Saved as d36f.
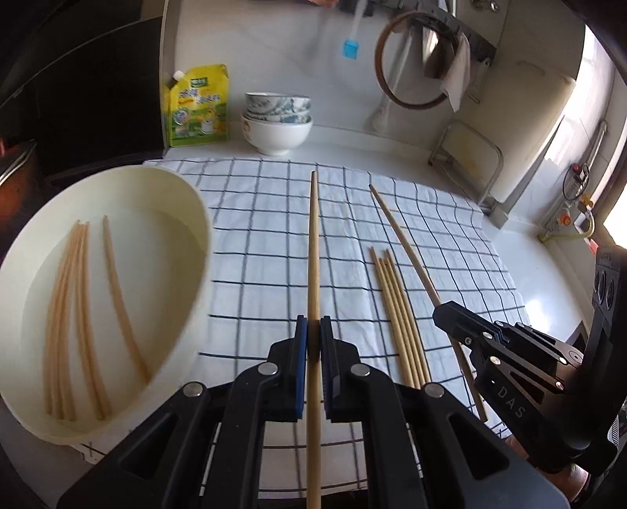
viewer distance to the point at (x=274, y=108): 32.7 centimetres.
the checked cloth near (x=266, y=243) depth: 27.6 centimetres.
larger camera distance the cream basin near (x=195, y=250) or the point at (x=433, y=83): The point at (x=433, y=83).
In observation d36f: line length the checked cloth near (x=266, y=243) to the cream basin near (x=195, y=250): 8.5 centimetres.
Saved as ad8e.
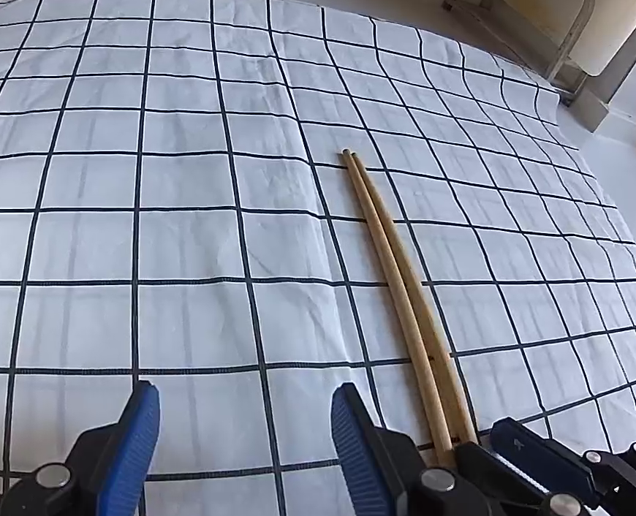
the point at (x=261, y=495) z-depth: 13.6 centimetres.
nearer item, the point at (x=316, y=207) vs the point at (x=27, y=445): The point at (x=27, y=445).
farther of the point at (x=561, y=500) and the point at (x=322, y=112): The point at (x=322, y=112).
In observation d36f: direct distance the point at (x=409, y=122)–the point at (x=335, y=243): 43.9 centimetres.
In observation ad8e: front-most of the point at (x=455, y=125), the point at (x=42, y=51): The point at (x=42, y=51).
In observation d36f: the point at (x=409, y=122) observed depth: 49.4 centimetres.
